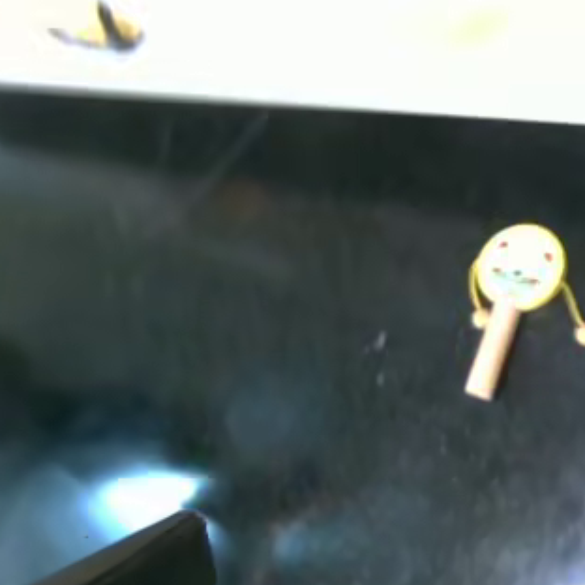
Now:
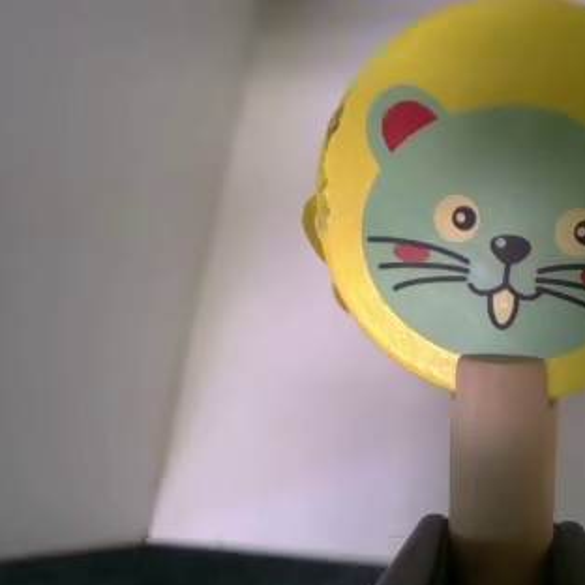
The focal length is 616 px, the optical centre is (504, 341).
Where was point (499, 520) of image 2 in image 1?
moved
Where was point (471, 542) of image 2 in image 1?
on the gripper
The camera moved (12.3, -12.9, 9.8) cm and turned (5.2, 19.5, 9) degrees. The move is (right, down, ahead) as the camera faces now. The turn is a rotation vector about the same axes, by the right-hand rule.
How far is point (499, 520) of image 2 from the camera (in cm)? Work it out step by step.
In image 1: it moved, so can't triangulate
Depth ≈ 8.0 cm
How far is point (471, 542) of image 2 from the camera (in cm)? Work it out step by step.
In image 1: it moves with the camera, so can't triangulate
Depth ≈ 8.0 cm
